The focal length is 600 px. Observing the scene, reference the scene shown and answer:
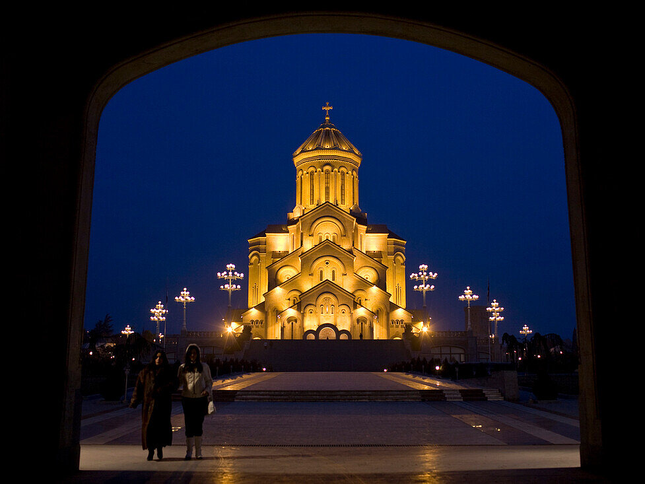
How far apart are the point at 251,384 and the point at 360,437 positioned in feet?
37.4

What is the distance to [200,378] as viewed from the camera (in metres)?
7.20

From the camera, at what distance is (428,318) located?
51216mm

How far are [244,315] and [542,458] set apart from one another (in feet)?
133

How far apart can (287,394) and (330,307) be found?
86.8ft

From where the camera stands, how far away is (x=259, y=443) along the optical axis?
8.40m

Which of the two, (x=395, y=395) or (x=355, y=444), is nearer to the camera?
(x=355, y=444)

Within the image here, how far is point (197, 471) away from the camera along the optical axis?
609 centimetres

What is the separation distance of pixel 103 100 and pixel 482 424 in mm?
8266

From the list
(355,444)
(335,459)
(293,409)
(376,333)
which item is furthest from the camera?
(376,333)

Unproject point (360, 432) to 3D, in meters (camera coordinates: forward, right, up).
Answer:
(9.55, 0.60, -3.02)

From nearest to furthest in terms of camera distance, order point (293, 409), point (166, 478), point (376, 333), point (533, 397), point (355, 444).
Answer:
point (166, 478), point (355, 444), point (293, 409), point (533, 397), point (376, 333)

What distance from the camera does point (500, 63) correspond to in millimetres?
6468

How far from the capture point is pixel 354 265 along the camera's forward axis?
47780 millimetres

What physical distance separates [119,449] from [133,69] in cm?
485

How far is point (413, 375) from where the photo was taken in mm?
26209

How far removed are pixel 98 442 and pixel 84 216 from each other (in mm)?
4175

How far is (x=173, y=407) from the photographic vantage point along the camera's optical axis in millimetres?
14860

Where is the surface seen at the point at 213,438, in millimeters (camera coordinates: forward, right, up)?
(8978, -1616, -2910)

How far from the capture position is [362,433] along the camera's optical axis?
373 inches

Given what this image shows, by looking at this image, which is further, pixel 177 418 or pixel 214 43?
pixel 177 418

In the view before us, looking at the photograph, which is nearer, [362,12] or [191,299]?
[362,12]

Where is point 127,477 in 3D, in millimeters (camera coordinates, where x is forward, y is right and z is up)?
(5715, -1835, -2216)
